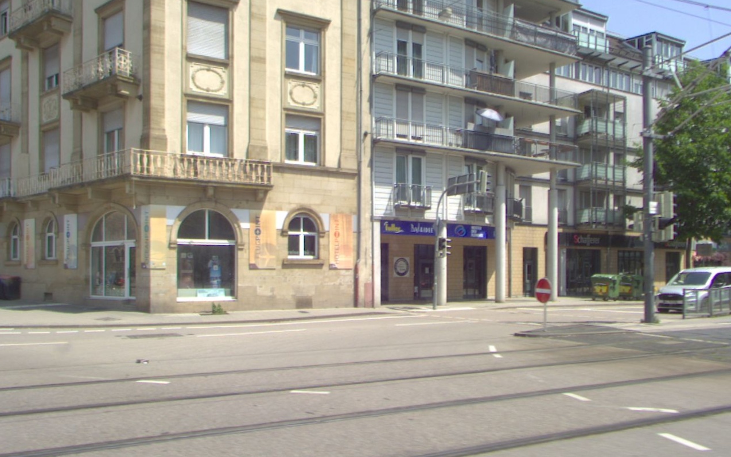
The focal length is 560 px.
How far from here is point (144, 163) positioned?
66.6 feet

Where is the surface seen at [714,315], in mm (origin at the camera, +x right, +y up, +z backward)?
(11629, -2815, -19100)

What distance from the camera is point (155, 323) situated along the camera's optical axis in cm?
1800

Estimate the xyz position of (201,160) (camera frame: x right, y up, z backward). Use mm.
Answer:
(-6048, 2388, -20682)

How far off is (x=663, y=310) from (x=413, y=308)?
33.0 ft

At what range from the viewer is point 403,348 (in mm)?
11249

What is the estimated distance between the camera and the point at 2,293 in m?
25.8

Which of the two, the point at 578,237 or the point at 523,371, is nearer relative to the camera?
the point at 523,371

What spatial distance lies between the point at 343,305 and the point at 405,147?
7456mm

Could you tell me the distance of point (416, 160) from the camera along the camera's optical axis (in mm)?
26566

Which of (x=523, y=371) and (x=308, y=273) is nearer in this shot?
(x=523, y=371)

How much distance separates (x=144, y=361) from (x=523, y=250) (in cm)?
3072

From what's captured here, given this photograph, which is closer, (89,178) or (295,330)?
(295,330)

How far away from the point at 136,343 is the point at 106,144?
1285cm

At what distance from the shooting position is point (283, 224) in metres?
22.5

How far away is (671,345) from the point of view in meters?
12.0

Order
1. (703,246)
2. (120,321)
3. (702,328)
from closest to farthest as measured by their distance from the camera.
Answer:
1. (702,328)
2. (120,321)
3. (703,246)

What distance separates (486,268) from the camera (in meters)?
33.3

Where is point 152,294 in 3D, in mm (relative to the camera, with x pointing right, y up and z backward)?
(-7658, -2265, -19892)

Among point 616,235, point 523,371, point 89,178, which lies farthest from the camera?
point 616,235

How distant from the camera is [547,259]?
3735 centimetres

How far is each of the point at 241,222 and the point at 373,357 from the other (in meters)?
13.0

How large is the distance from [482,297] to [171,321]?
65.7ft
